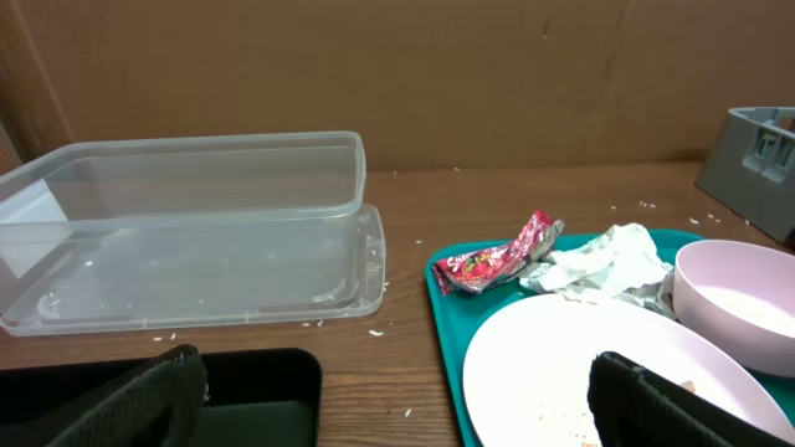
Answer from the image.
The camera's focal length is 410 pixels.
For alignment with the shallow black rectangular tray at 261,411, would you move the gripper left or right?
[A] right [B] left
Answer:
[B]
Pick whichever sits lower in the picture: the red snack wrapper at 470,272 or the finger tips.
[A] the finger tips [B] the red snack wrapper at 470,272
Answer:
[A]
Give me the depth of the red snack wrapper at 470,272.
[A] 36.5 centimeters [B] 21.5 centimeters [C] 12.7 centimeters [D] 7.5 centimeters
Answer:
[A]
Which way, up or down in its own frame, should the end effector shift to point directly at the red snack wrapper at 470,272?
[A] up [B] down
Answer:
[B]
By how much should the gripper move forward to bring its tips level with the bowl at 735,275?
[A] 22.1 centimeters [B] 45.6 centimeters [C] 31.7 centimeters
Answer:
[A]
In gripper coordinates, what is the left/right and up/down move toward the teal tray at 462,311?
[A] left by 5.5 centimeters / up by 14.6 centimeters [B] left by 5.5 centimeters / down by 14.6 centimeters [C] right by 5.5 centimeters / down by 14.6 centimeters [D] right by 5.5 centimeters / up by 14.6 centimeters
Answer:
[C]
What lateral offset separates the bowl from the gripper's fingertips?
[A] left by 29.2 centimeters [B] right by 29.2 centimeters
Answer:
[B]
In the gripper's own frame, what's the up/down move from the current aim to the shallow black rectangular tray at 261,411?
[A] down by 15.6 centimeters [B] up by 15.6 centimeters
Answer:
[A]
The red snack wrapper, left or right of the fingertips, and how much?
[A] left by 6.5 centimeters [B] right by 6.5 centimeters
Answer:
[B]
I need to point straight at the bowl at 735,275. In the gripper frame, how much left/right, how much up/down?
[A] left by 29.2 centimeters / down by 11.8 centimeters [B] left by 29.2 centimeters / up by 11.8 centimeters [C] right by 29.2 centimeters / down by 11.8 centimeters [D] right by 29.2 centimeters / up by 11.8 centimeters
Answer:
[C]
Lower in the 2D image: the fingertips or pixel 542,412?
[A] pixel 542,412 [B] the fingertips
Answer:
[A]
